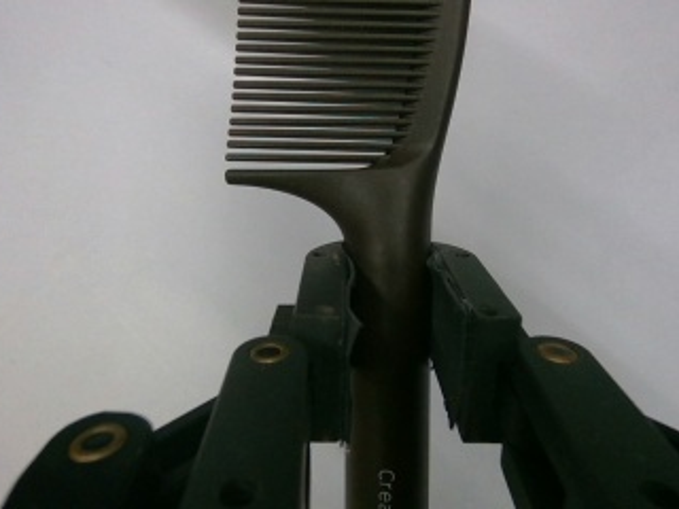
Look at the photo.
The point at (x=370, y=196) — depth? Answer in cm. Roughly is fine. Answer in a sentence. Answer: The point at (x=370, y=196) sits 8 cm from the camera.
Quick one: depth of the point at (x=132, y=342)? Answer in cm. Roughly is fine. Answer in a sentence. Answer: The camera is separated from the point at (x=132, y=342) by 18 cm.
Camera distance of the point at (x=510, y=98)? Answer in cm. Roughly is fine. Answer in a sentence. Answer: The estimated depth of the point at (x=510, y=98) from the camera is 20 cm.
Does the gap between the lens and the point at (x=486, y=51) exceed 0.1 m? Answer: yes
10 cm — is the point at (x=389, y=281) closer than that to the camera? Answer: yes
